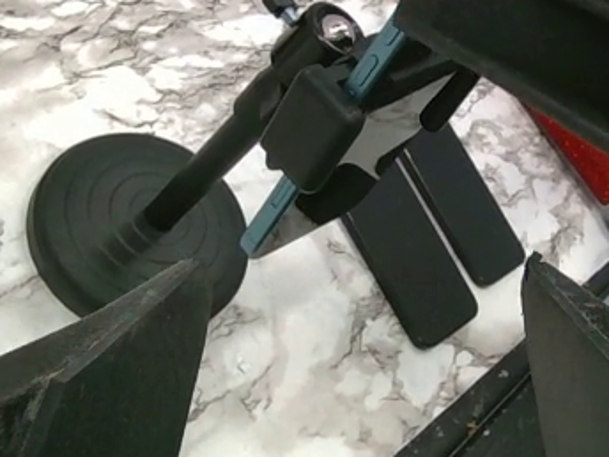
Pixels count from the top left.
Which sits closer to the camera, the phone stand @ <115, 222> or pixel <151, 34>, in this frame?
The phone stand @ <115, 222>
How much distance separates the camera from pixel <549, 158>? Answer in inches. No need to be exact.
26 in
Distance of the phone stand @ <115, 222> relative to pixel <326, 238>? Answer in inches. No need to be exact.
6 in
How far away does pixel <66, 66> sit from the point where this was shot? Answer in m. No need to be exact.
0.40 m
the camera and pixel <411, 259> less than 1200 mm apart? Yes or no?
Yes
